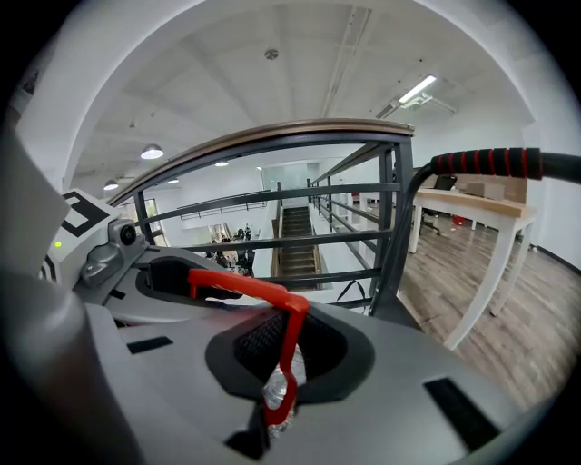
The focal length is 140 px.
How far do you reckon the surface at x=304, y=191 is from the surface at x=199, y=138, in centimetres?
roughly 626.9 cm
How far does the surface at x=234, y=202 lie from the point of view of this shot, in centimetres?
47.8 cm, roughly.
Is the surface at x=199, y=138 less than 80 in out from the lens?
No.
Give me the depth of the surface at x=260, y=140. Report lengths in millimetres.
About 396 mm from the camera.
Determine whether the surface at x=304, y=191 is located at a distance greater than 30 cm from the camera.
Yes.
